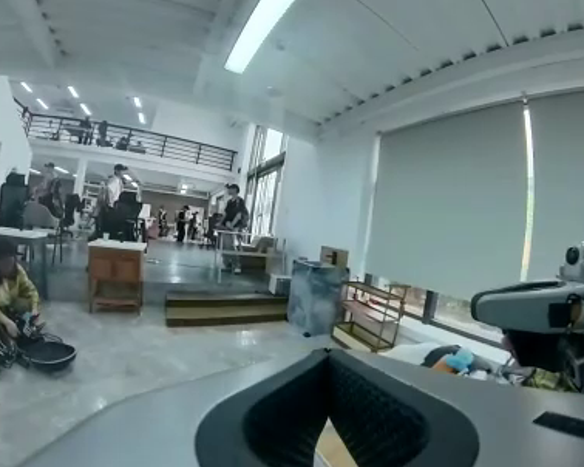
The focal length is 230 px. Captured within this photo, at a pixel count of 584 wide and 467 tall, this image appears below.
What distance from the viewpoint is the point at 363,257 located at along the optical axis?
2.917 m

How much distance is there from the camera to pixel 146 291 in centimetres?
283.1

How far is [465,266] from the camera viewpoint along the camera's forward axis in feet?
5.849

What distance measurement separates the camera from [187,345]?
204.0 cm

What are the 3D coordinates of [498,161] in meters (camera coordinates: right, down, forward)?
(1.798, -0.661, 1.559)

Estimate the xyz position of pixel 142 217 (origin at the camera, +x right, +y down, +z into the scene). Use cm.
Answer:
(-315.7, -34.9, 463.4)

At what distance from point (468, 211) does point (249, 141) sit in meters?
4.825

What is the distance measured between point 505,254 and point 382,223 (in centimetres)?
145.2

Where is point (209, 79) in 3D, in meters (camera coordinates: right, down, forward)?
(-1.110, -1.977, 2.704)

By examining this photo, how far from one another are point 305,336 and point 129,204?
314.3 centimetres

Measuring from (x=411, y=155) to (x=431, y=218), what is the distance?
2.637 ft

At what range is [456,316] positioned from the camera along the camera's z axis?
1.922m

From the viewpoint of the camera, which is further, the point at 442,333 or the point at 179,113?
the point at 179,113

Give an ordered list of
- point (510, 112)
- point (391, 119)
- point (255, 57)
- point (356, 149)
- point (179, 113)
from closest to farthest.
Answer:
point (510, 112) < point (255, 57) < point (391, 119) < point (356, 149) < point (179, 113)

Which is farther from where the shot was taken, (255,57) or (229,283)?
(229,283)

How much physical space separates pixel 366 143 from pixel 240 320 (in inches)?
109.53

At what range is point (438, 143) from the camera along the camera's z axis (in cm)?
211.5

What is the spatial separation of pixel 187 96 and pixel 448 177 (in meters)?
3.252

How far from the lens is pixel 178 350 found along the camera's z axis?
193.9cm

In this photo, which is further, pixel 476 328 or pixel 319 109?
pixel 319 109

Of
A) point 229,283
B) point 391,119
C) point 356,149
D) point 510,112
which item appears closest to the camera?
point 510,112

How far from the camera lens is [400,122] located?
7.997 ft

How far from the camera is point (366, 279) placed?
9.566ft
